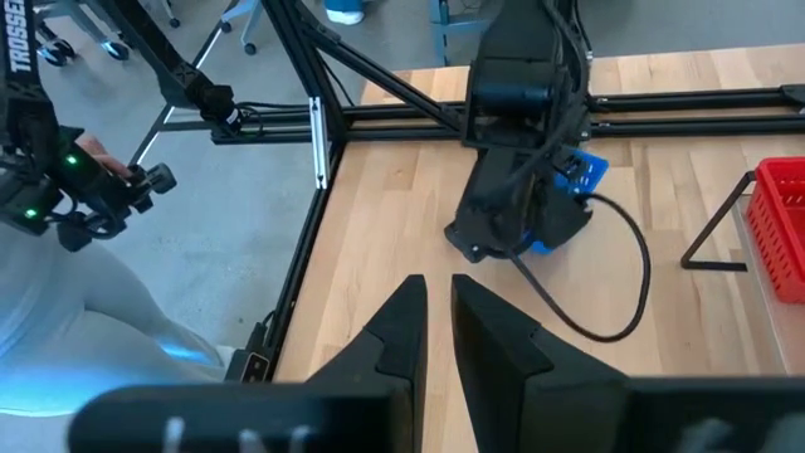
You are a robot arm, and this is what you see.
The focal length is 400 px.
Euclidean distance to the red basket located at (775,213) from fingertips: 35.8 cm
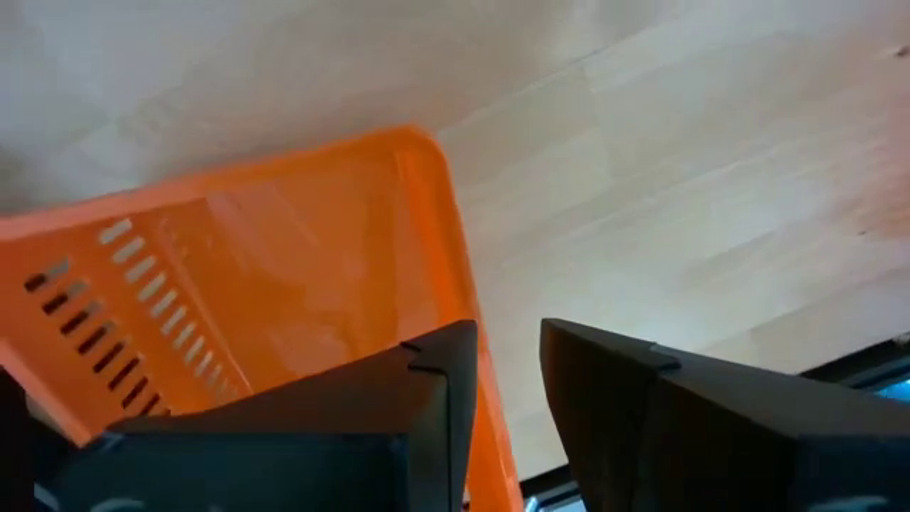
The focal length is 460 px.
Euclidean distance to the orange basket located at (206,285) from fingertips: 12.1 cm
